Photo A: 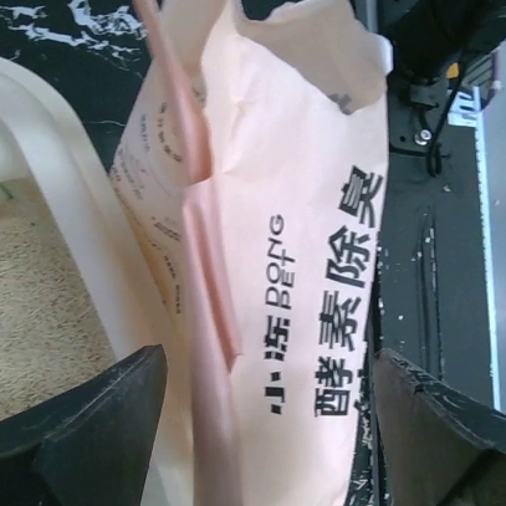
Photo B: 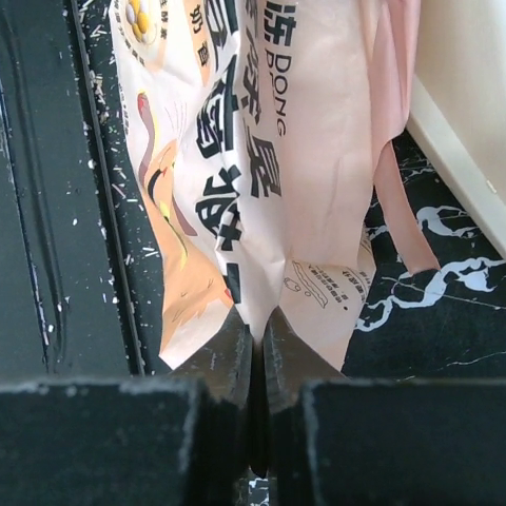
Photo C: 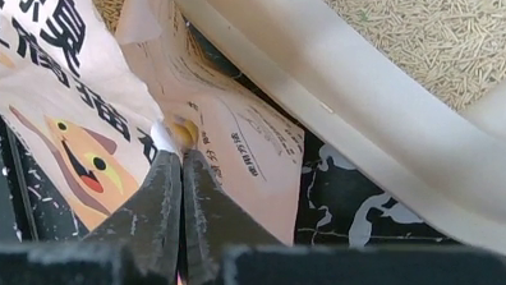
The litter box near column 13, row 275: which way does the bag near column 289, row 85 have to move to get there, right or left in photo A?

left

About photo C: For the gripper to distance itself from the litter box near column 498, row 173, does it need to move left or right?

left

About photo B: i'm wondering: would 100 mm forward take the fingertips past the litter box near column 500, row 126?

yep

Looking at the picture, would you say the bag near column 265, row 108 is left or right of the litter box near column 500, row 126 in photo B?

left

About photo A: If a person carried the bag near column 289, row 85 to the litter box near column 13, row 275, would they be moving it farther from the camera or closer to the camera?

farther

